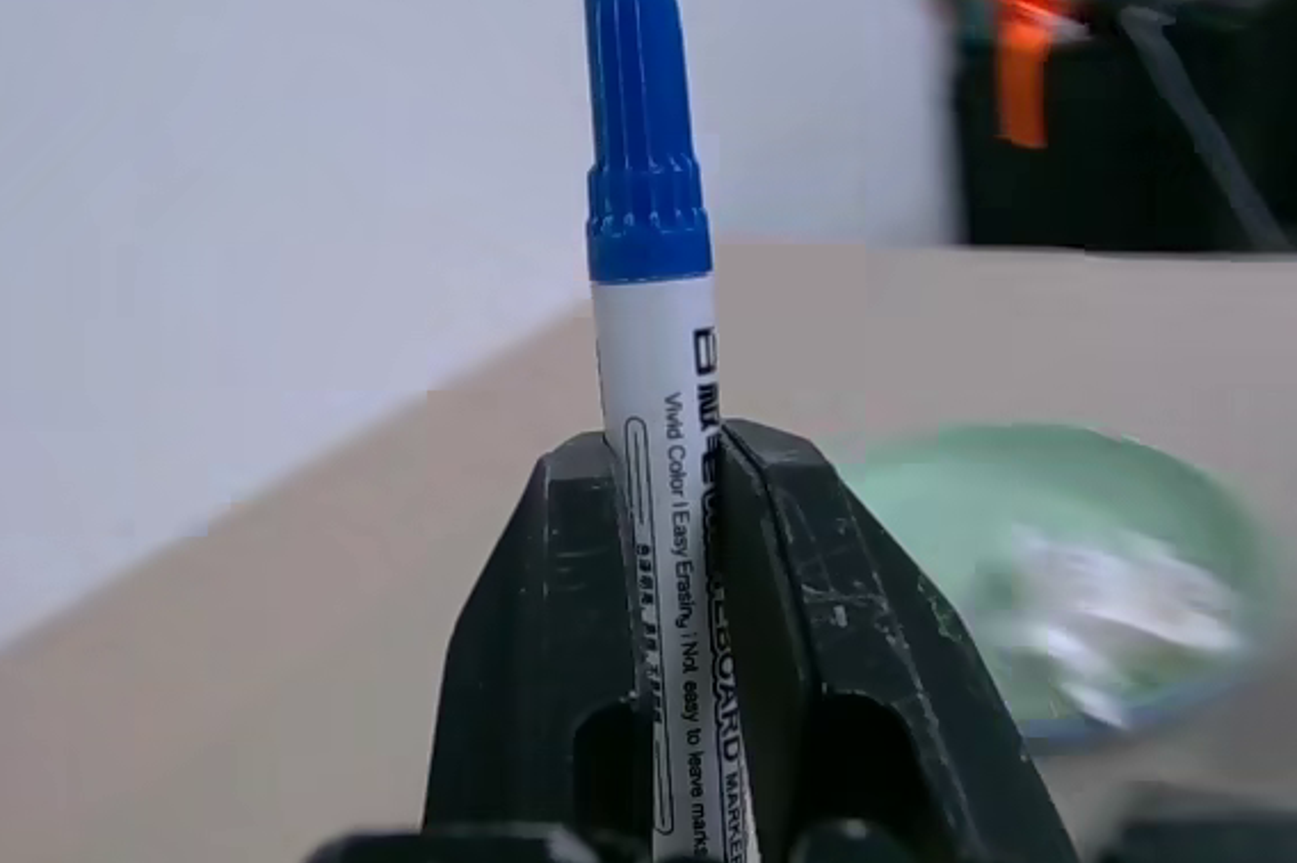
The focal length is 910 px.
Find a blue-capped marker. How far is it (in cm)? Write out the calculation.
Position in the image: (647, 206)
Opposite edges: (605, 428), (717, 420)
Apparent size = √((717 - 605)² + (428 - 420)²) = 112 px
Real size ≈ 1.1 cm
Distance from the camera = focal length × real size / apparent size = 910 × 1.1 / 112 = 8.9 cm
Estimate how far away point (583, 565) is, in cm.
7.1
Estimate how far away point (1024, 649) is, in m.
0.311
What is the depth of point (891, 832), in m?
0.061
